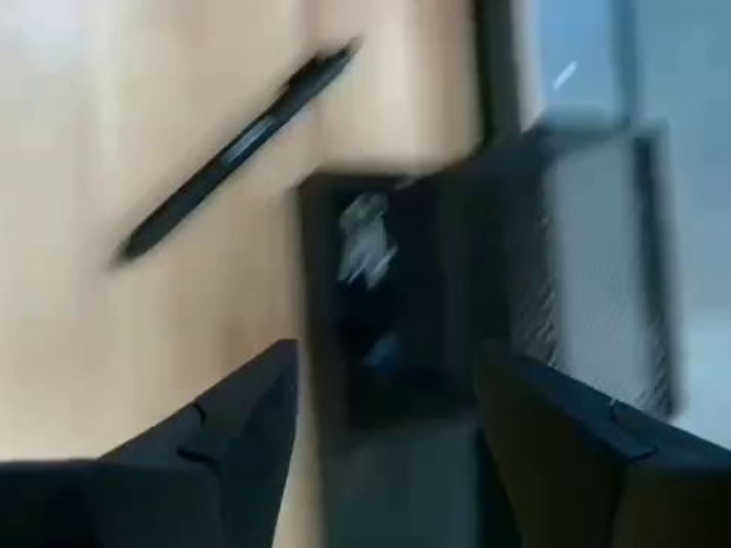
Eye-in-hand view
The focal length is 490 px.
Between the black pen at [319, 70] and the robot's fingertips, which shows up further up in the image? In the image, the black pen at [319, 70] appears further up.
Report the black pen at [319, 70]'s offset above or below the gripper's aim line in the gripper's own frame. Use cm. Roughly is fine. You need 6 centimeters up.
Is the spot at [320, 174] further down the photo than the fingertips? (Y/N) N.
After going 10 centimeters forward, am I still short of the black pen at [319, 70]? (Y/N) Y
